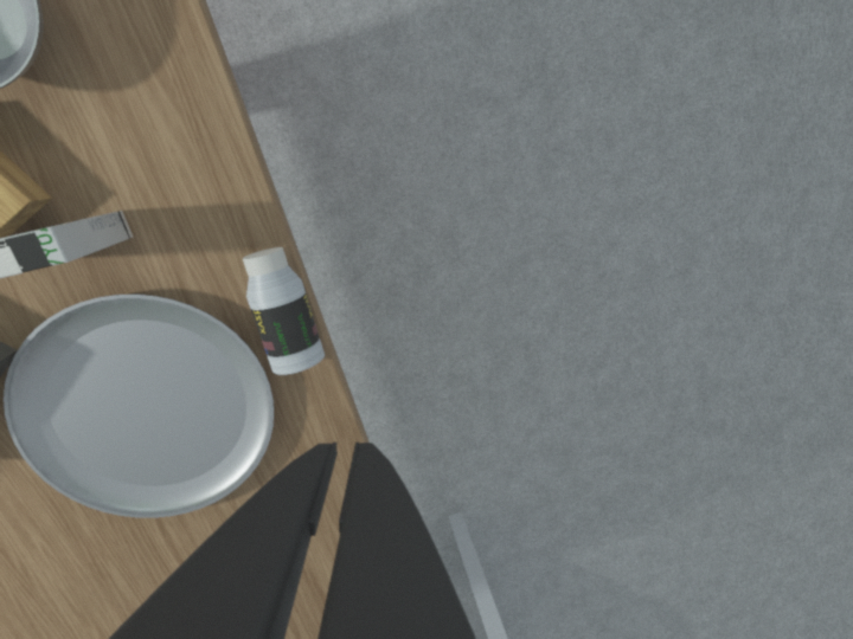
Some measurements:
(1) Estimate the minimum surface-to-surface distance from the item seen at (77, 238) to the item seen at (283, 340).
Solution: 8.1 centimetres
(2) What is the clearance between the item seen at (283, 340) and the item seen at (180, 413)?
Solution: 0.9 centimetres
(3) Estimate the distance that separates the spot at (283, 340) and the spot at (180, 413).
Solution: 12.4 centimetres
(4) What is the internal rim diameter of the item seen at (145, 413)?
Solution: 19.2 centimetres
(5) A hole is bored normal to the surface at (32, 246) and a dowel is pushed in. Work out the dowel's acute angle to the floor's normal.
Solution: 0 deg
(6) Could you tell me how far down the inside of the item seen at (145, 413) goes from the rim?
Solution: 1.1 centimetres
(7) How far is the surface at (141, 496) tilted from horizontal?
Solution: 18 deg
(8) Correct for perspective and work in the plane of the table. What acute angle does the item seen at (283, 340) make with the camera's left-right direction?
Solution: 78 deg
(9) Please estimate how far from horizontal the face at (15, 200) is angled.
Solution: 0 deg
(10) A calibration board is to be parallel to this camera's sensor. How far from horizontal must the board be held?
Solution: 20 deg
